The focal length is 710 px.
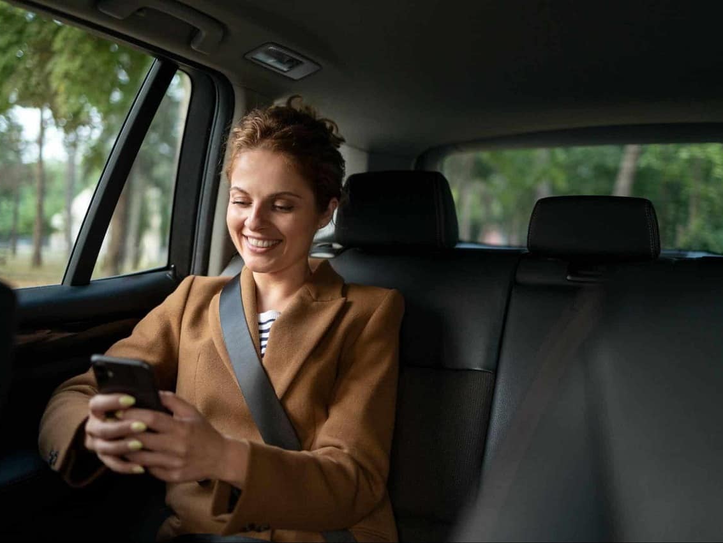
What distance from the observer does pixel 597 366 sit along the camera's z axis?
0.98 metres

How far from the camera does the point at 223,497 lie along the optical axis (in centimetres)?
140

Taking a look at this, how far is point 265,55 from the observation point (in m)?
2.39

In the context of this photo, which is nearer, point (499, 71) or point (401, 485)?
point (401, 485)

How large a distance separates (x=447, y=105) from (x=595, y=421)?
7.53ft

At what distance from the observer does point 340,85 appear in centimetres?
273

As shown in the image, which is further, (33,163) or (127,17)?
(33,163)

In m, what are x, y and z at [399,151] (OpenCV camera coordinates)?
(0.19, -0.60, 3.61)

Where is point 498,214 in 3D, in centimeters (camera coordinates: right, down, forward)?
(378, -156, 1979)

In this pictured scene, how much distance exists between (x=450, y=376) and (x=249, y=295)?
23.4 inches

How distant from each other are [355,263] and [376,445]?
86 cm

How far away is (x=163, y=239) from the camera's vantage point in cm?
288

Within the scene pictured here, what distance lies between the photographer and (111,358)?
1206 mm

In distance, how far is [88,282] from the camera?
7.39ft

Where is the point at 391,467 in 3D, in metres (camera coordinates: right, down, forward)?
(0.08, 0.52, 1.88)

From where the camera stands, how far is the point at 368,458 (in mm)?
1563

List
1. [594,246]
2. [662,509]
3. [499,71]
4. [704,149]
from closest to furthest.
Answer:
[662,509], [594,246], [499,71], [704,149]

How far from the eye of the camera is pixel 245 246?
5.83 ft

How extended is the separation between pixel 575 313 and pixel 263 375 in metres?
0.83

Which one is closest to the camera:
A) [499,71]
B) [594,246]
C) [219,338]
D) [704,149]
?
[219,338]

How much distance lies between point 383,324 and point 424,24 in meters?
1.00

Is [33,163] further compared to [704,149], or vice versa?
[704,149]

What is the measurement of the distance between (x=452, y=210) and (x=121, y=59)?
4.96 feet
